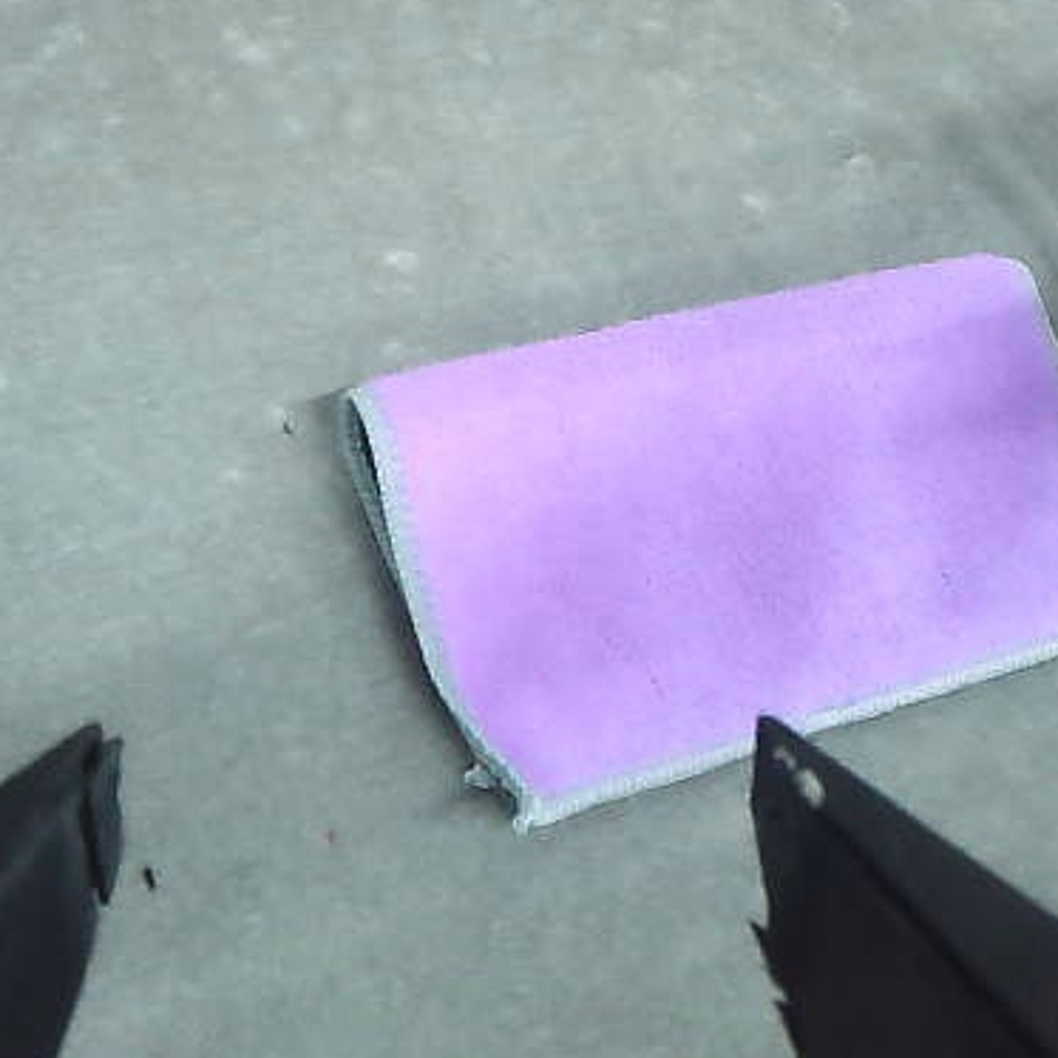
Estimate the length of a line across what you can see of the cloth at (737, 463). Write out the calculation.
Real size ≈ 12.4 cm
Edges: (688, 312), (824, 724)
Size in the image = √((824 - 688)² + (724 - 312)²) = 434 px
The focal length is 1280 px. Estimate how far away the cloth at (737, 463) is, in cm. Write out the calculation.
Distance from the camera = focal length × real size / size in the image = 1280 × 12.4 / 434 = 36.6 cm
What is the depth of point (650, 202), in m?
0.429
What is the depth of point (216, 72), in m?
0.413
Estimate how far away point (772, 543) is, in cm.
36.8
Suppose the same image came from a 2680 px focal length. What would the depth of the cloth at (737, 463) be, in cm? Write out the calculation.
Distance from the camera = focal length × real size / size in the image = 2680 × 12.4 / 434 = 76.6 cm
